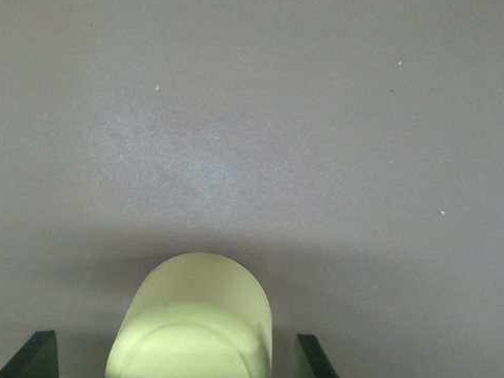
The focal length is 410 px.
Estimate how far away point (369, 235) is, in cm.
21.1
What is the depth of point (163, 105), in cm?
21.9
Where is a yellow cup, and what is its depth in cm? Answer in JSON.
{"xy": [188, 365], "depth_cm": 13.1}
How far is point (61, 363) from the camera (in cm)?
21.5
